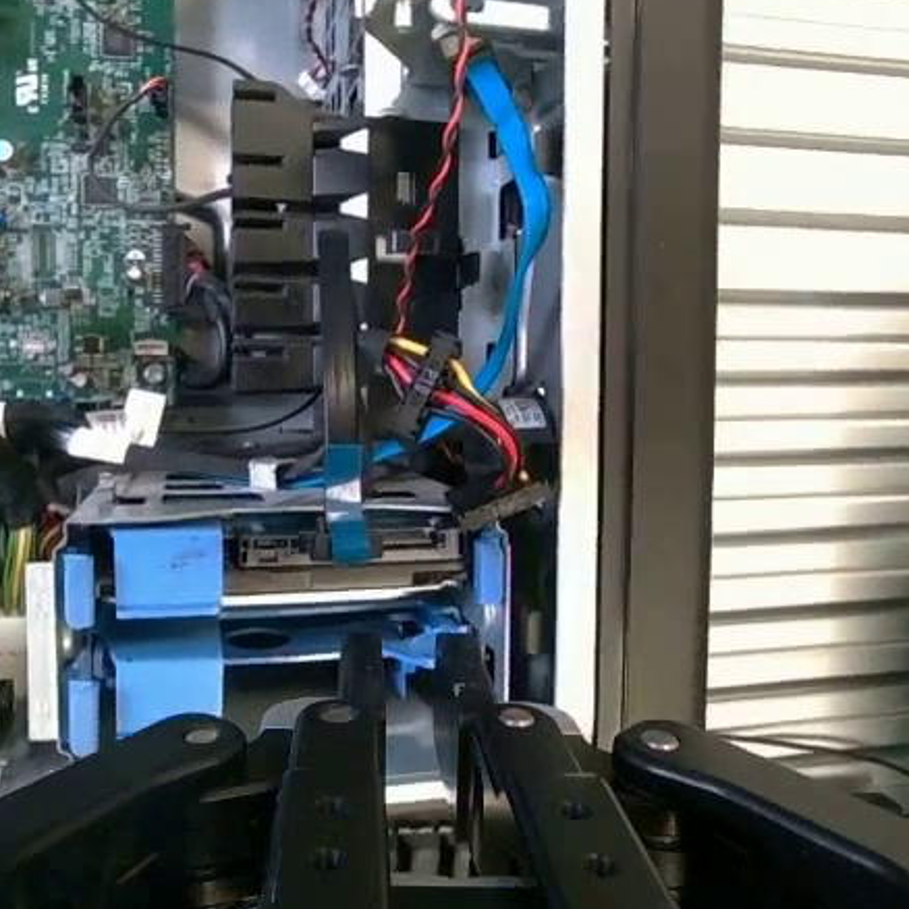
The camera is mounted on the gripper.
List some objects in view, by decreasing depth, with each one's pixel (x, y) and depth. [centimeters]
1. black power cable: [194, 376]; 33.8 cm
2. black power cable: [210, 216]; 33.7 cm
3. black power cable: [183, 204]; 30.5 cm
4. blue flat cable: [486, 81]; 22.0 cm

